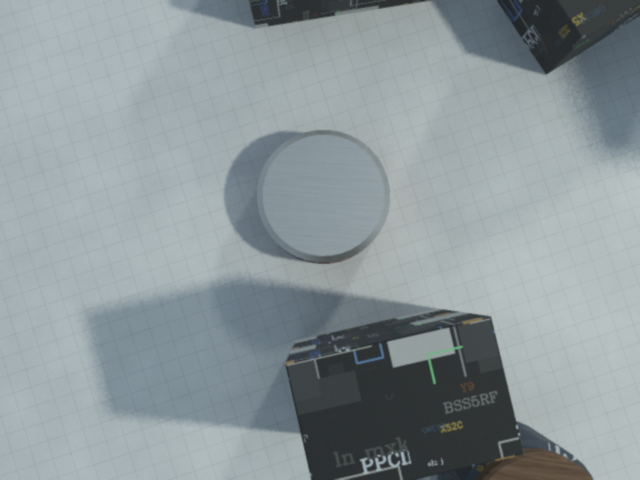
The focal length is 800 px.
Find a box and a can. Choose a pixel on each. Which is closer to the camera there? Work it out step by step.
Box: pixel (403, 398), depth ≈ 36.6 cm
Can: pixel (323, 196), depth ≈ 50.7 cm
Compare the depths: 36.6 < 50.7
Closer to the camera: box
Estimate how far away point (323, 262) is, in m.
0.510
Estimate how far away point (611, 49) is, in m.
0.549
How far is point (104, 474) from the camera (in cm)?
53.1
